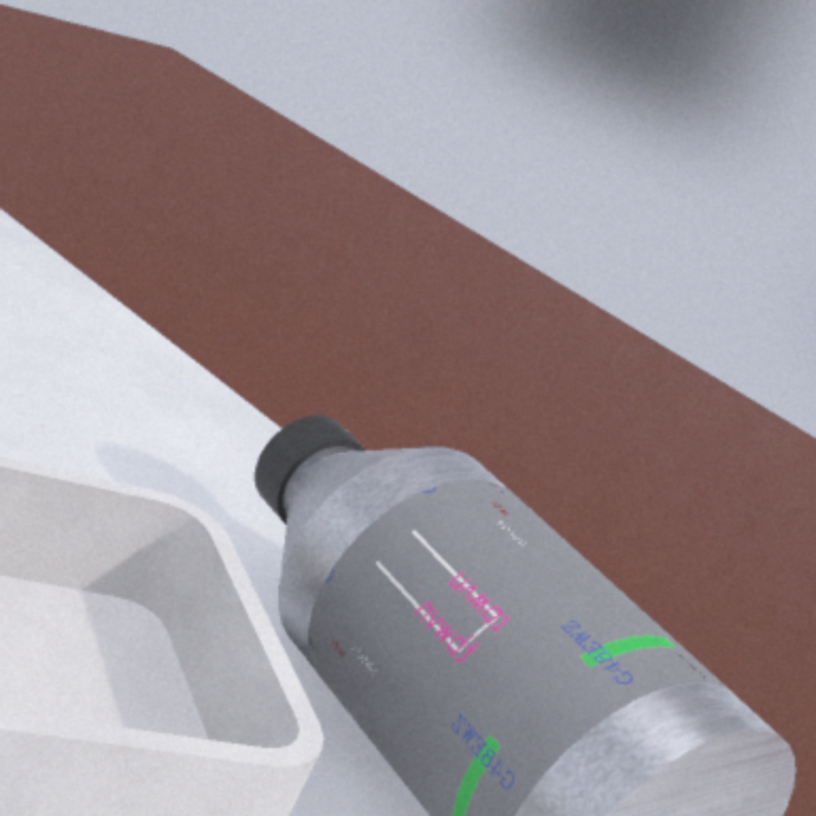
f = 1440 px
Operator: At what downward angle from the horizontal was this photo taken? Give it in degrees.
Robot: 18°
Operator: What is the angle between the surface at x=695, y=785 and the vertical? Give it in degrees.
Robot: 0°
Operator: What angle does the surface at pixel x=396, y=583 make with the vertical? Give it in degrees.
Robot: 25°
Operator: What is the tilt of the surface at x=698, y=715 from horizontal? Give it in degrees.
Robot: 16°
